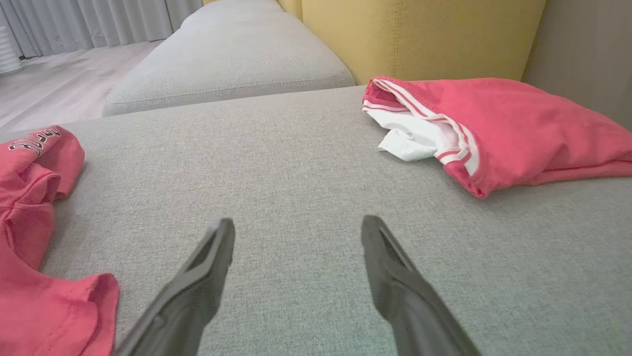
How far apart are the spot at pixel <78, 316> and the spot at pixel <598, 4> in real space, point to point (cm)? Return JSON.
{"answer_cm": 78.7}
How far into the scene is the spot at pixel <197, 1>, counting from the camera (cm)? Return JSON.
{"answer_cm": 343.1}
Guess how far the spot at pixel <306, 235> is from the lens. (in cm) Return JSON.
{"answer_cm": 21.7}
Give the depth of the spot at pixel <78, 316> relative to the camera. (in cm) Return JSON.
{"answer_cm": 15.7}
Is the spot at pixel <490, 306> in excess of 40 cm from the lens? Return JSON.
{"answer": false}
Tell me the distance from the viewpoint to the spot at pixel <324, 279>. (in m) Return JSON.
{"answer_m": 0.191}
